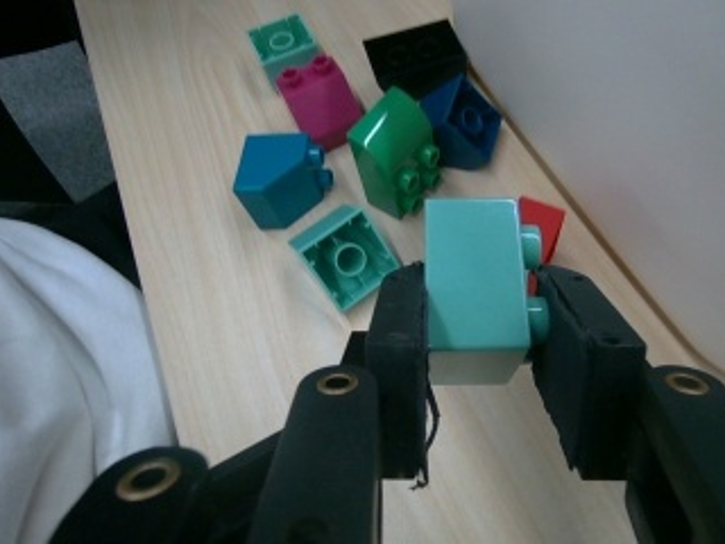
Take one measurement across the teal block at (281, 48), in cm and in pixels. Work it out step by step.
Actual span ≈ 3.3 cm
Edges: (258, 60), (311, 34)
Apparent span = √((311 - 258)² + (60 - 34)²) = 59 px
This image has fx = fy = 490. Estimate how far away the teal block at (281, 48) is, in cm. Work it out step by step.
Distance = focal length · actual span / apparent span = 490 · 3.3 / 59 = 27.4 cm
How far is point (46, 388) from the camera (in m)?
0.221
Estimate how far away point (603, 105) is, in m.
0.170
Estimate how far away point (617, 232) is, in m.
0.198
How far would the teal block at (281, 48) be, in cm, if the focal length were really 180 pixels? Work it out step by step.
Distance = focal length · actual span / apparent span = 180 · 3.3 / 59 = 10.1 cm
